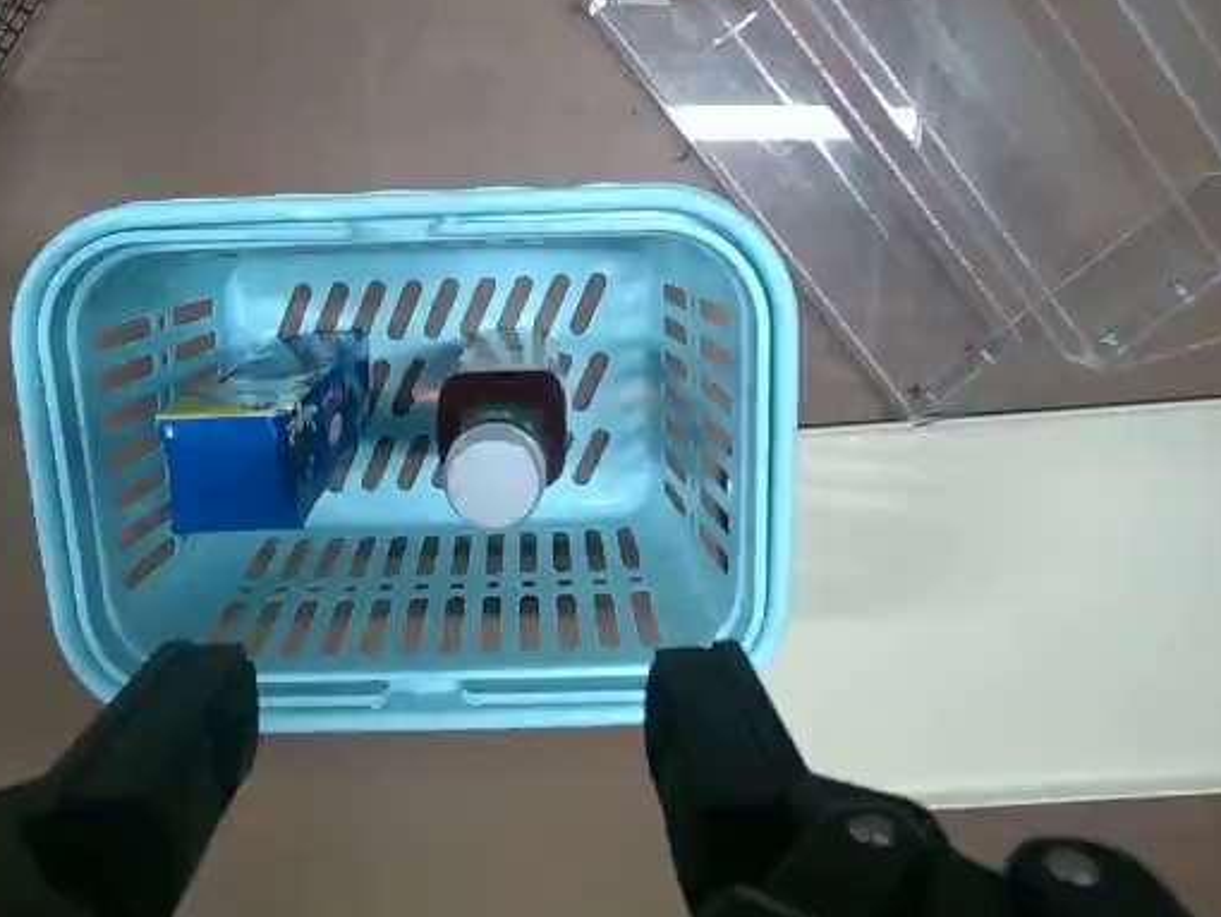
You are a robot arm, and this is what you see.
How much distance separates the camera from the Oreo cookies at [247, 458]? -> It's 38.4 centimetres away.
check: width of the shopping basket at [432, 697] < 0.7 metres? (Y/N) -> Y
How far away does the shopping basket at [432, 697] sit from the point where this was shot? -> 41.5 centimetres from the camera.
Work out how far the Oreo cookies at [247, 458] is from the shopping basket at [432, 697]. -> They're about 13.6 centimetres apart.
